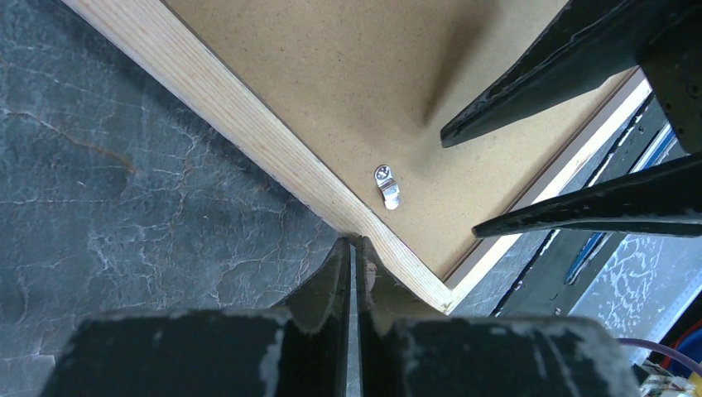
depth to the small metal turn clip near x=387, y=186 - 155 millimetres
pixel x=40, y=242 ↔ the brown backing board near x=331, y=58 distance - 110 millimetres
depth at pixel x=40, y=242 - 111 millimetres
pixel x=583, y=211 camera depth - 104 millimetres
Distance (pixel x=8, y=246, the small metal turn clip near x=387, y=186) - 129 millimetres
pixel x=603, y=167 vs pixel x=8, y=246 closest - pixel x=8, y=246
viewer distance to the brown backing board near x=331, y=58 - 121 millimetres
